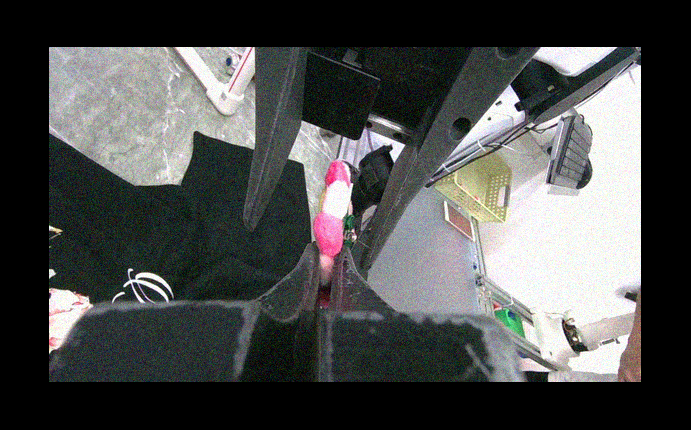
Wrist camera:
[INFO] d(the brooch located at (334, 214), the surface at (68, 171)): 355 mm.
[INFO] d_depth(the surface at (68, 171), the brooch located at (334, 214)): 193 mm.
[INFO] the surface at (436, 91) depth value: 144 mm.
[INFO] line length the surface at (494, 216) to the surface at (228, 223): 837 mm.
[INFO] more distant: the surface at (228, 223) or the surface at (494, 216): The surface at (494, 216).
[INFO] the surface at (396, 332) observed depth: 32 mm.
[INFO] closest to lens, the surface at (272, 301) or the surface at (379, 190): The surface at (272, 301).
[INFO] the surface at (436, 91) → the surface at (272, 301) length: 123 mm.
